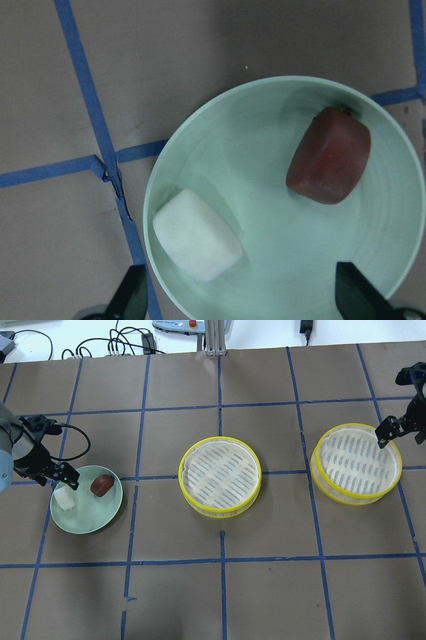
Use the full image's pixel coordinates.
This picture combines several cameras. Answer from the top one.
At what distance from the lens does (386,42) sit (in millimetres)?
207

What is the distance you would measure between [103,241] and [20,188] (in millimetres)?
68

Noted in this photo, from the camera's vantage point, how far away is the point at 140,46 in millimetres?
200

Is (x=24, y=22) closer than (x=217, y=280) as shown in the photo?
Yes

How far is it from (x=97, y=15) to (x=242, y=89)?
4.07 inches

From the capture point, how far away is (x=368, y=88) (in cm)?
21.3

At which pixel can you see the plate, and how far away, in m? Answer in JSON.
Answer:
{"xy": [266, 220], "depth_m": 0.228}

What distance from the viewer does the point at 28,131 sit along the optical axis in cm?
20.6

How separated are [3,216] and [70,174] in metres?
0.056

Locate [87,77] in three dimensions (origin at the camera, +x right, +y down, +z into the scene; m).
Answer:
(-0.085, -0.054, 0.203)

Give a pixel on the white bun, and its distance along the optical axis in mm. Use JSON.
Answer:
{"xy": [197, 235], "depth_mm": 204}

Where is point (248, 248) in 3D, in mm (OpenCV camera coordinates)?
(25, 67, 232)

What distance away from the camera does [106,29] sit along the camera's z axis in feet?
0.647

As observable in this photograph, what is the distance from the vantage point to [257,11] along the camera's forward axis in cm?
20.1

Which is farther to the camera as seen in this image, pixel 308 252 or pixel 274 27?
pixel 308 252

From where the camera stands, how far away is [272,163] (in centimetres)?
21.9

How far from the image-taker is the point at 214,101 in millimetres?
195

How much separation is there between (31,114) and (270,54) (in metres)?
0.165
